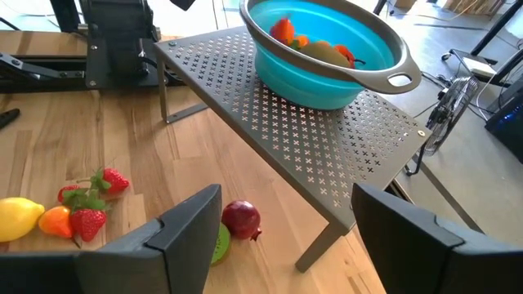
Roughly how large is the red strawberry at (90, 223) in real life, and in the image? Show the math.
Real size ~ 3.1 cm
Edge pixels: (78, 210), (98, 231)
Size in the image = sqrt((98 - 78)**2 + (231 - 210)**2) = 29 px
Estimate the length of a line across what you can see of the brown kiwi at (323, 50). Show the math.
Real size ~ 5.3 cm
Edge pixels: (306, 45), (347, 59)
Size in the image = sqrt((347 - 306)**2 + (59 - 45)**2) = 43 px
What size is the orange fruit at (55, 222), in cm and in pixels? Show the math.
Real size ~ 2.9 cm
Edge pixels: (55, 207), (55, 234)
Size in the image = 234 - 207 = 27 px
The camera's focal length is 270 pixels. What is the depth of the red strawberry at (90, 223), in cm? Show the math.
Distance = focal length * real size / size in the image = 270 * 3.1 / 29 = 28.9 cm
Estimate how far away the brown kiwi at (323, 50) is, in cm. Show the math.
Distance = focal length * real size / size in the image = 270 * 5.3 / 43 = 33.3 cm
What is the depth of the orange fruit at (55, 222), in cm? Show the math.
Distance = focal length * real size / size in the image = 270 * 2.9 / 27 = 29.0 cm
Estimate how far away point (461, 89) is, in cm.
150.2
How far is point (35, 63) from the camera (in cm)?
42.9
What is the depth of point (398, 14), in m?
3.772
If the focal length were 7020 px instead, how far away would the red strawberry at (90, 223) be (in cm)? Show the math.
Distance = focal length * real size / size in the image = 7020 * 3.1 / 29 = 750.4 cm
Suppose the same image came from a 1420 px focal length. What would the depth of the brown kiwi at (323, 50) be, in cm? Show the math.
Distance = focal length * real size / size in the image = 1420 * 5.3 / 43 = 175.0 cm
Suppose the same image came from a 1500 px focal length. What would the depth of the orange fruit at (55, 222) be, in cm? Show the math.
Distance = focal length * real size / size in the image = 1500 * 2.9 / 27 = 161.1 cm
